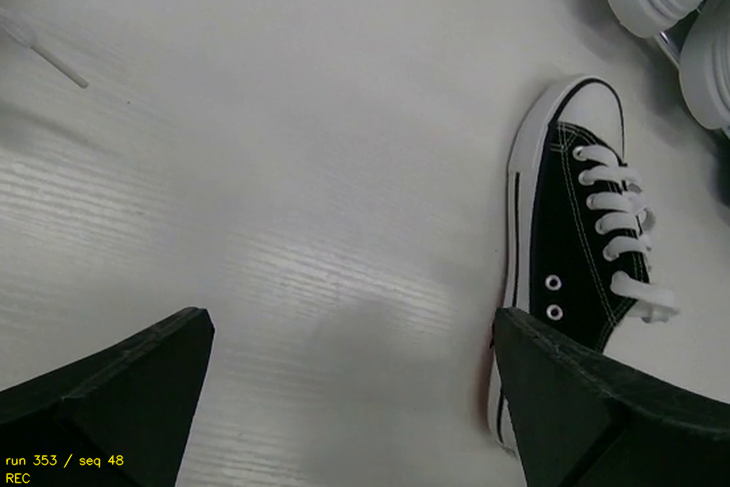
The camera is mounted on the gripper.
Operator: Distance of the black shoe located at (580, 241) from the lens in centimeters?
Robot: 30.1
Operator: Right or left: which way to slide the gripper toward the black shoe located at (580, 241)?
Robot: right
